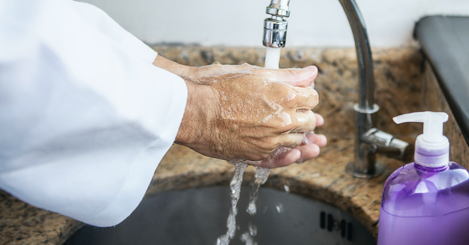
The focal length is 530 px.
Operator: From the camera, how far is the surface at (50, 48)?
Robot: 46.0 centimeters
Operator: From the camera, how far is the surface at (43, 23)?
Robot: 46.7 centimeters
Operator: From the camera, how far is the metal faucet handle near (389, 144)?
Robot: 66.6 centimeters
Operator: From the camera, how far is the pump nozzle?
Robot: 48.3 centimeters
